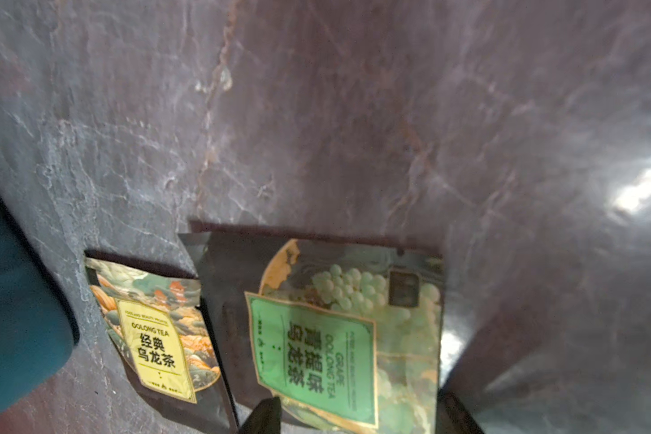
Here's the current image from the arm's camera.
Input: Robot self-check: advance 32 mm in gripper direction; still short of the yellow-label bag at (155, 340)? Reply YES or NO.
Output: YES
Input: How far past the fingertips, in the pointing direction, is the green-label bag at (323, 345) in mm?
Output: 13
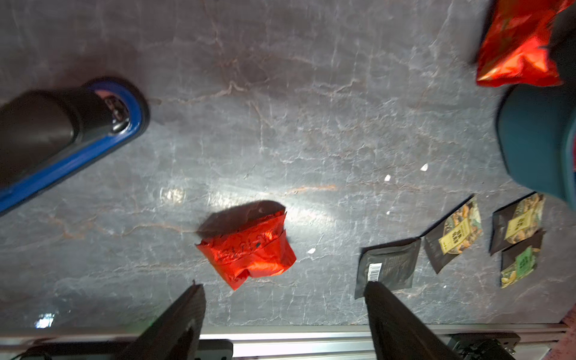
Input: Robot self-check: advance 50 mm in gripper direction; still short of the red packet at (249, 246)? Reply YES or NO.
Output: YES
